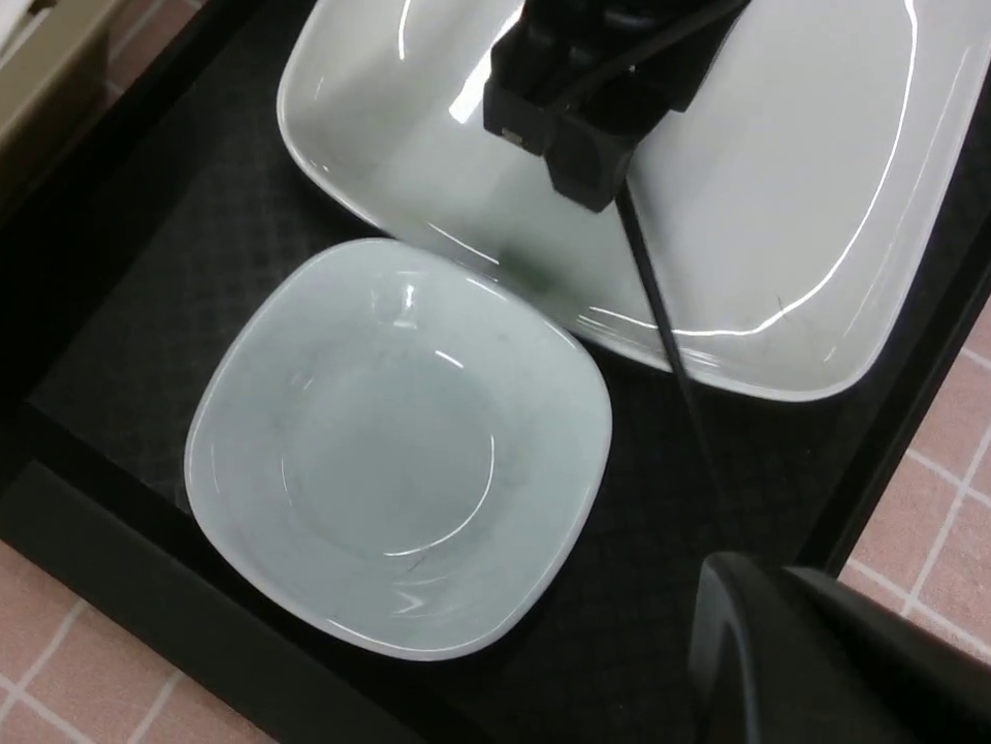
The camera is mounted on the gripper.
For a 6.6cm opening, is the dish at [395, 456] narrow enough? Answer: Nope
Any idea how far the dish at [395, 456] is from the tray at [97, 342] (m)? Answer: That's roughly 0.114m.
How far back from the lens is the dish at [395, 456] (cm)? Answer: I'd say 32.5cm.
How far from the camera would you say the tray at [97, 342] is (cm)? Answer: It's roughly 33.2cm from the lens.
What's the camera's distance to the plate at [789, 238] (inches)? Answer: 14.0in or so.
